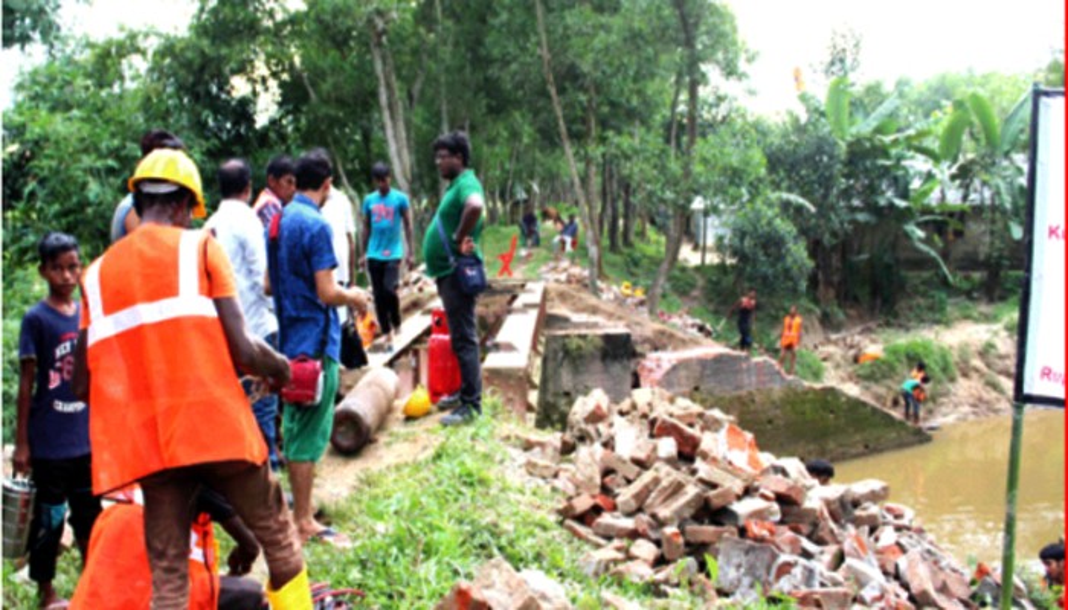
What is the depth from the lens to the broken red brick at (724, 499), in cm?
524.6
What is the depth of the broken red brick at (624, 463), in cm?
571.9
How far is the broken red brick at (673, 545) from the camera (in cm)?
501.2
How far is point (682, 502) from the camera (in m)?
5.16
